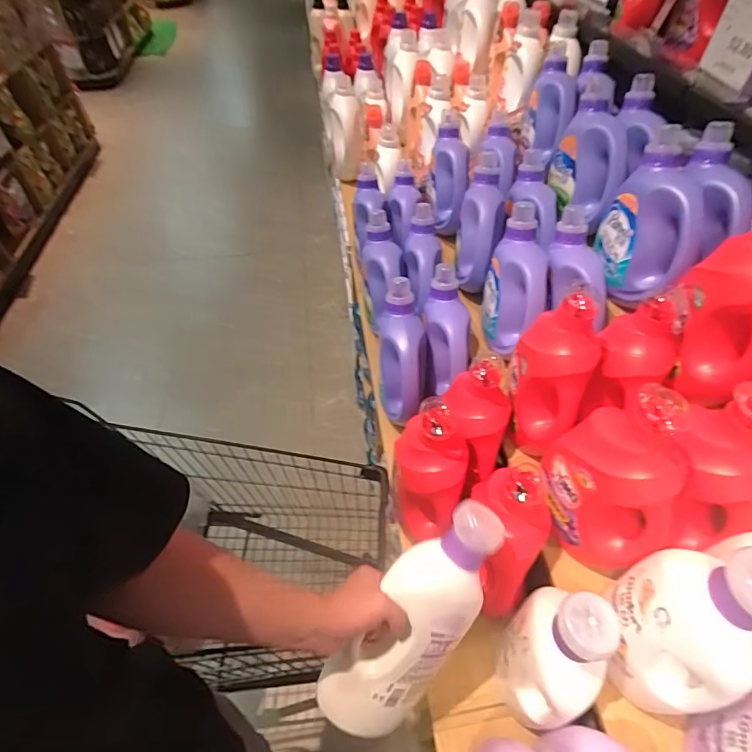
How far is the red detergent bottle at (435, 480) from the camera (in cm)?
74.0
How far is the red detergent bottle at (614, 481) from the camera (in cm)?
62.1
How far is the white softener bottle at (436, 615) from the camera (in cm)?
56.5
